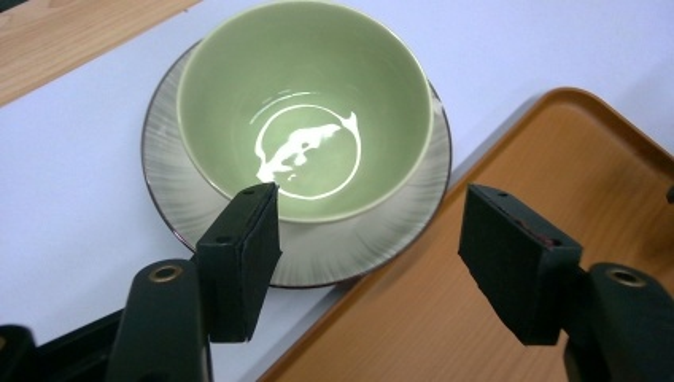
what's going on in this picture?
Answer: a black two-fingered gripper is over a shiny light green bowl sitting on a grey plate, with a brown wood-look tray beside it on a white surface.
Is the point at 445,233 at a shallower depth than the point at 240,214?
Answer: no
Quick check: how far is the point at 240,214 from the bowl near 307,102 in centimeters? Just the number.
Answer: 20.3
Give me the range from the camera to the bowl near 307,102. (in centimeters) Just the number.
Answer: 27.0
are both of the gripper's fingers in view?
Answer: yes, both are
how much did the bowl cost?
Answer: can't tell from the photo
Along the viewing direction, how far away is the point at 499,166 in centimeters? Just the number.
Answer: 28.0
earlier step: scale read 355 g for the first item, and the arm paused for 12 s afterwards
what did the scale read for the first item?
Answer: 355 g
